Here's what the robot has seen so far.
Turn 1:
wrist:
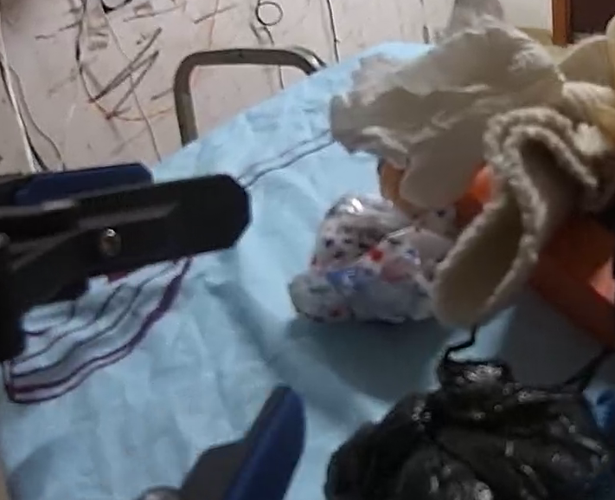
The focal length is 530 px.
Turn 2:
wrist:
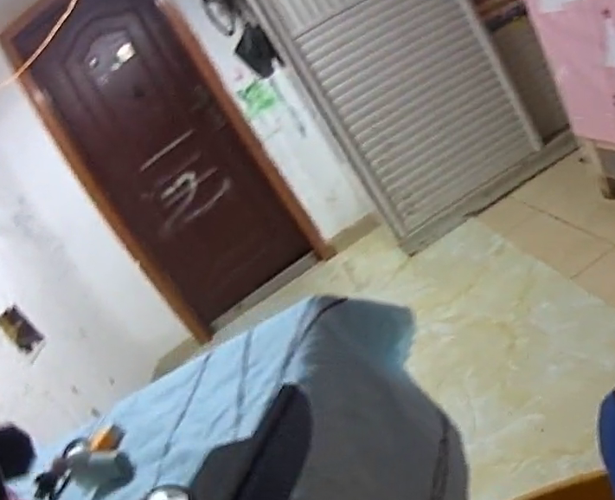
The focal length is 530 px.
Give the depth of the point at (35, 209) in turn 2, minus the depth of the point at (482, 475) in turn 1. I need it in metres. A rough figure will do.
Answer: 2.52 m.
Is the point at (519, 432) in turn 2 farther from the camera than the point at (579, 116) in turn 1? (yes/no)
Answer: Yes.
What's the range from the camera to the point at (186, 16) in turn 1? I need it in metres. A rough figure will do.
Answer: 1.06 m.
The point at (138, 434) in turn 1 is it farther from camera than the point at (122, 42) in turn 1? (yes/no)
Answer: No.
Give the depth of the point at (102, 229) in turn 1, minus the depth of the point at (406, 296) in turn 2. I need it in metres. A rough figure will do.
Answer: -1.86 m.
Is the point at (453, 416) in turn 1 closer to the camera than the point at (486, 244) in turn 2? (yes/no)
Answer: Yes.
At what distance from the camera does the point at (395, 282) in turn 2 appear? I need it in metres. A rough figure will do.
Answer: 2.13 m.
